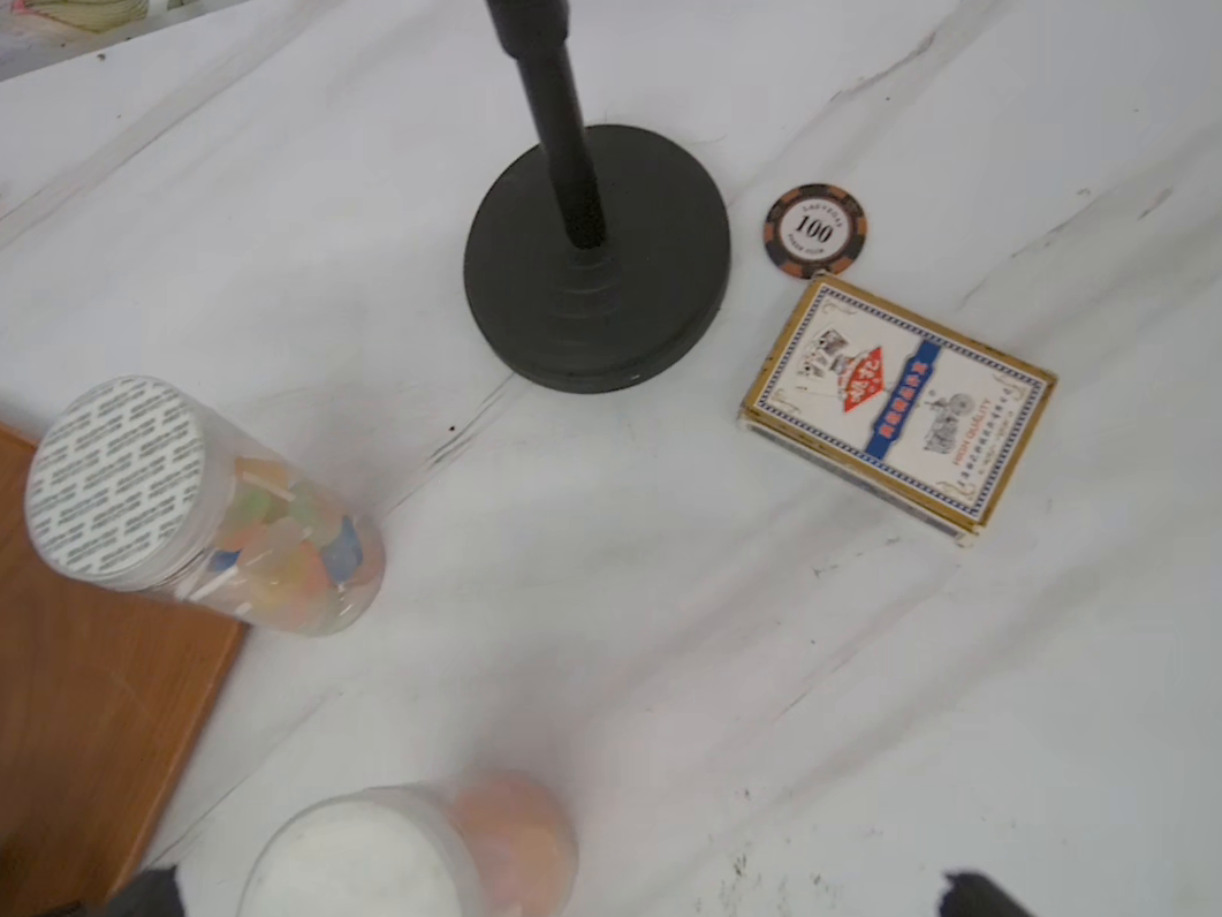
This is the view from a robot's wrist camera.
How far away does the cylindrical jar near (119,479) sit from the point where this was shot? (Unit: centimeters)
20.3 cm
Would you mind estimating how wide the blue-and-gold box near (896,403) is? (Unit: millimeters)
60 mm
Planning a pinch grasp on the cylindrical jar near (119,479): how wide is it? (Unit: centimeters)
4.9 cm
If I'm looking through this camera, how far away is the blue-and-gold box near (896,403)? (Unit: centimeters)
26.8 cm
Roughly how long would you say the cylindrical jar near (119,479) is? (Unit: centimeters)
11.9 cm
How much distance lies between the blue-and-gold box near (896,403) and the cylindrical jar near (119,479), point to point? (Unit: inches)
9.6 in
